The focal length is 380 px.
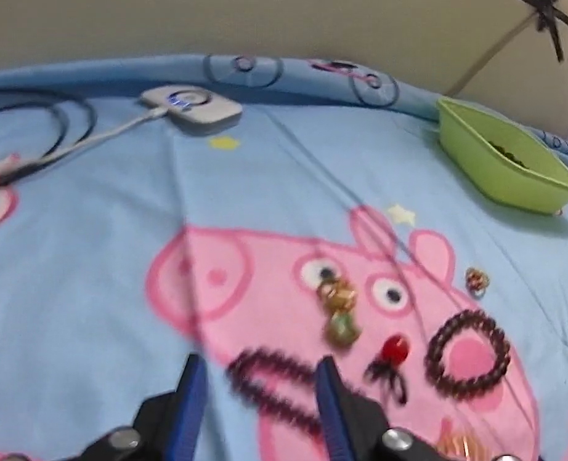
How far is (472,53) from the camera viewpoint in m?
0.464

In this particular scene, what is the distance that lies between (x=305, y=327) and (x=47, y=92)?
0.350 meters

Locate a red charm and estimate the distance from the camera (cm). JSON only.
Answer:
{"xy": [395, 349], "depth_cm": 18.4}

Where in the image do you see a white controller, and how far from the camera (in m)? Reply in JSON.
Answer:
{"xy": [191, 106], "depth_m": 0.335}

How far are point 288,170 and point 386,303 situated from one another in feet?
0.450

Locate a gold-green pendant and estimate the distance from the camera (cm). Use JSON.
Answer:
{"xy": [340, 309], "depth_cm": 20.5}

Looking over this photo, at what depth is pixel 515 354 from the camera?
0.689 ft

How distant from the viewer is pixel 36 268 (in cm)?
18.2

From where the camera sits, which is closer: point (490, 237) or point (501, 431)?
point (501, 431)

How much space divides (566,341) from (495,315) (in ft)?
0.258

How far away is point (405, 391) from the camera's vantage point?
0.577 ft

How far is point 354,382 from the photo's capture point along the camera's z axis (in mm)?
175

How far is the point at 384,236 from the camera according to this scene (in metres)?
0.266

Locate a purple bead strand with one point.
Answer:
(270, 401)

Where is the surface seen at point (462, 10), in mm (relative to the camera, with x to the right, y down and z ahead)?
(244, -305, 413)

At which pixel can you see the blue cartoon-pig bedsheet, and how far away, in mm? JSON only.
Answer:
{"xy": [68, 290], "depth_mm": 176}

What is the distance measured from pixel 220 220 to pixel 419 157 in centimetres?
24.6

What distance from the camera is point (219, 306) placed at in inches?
7.52

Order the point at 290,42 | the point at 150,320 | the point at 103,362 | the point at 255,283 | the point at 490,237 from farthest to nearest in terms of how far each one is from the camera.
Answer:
the point at 290,42
the point at 490,237
the point at 255,283
the point at 150,320
the point at 103,362

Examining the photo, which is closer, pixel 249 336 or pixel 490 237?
pixel 249 336

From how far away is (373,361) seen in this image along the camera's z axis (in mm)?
186

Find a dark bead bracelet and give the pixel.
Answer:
[469,352]

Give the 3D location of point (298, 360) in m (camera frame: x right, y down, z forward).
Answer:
(0.008, 0.063, 0.178)
